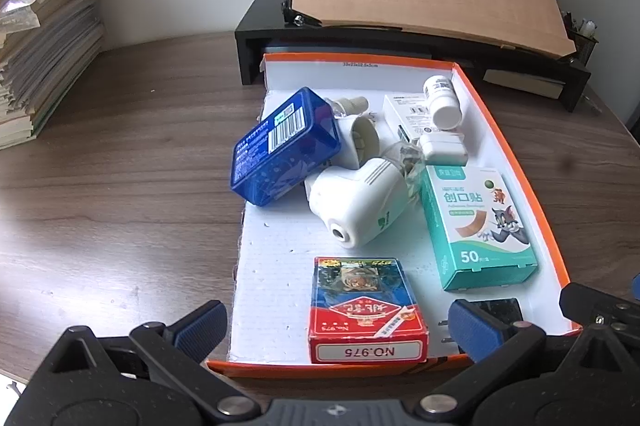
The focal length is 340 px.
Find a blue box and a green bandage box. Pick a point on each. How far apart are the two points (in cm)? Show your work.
Blue box: pixel (280, 145), depth ≈ 23.6 cm
Green bandage box: pixel (473, 223), depth ≈ 23.6 cm
Difference across the image ≈ 15.0 cm
Depth difference = 23.6 − 23.6 = 0.0 cm
Distance = √(difference across the image² + depth difference²) = √(15.0² + 0.0²) = 15.0 cm
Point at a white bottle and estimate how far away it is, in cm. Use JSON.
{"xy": [441, 104], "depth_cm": 28.9}
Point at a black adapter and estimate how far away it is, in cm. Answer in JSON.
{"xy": [502, 308], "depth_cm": 20.7}
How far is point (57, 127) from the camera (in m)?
0.35
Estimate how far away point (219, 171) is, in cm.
30.1
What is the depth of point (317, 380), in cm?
19.5
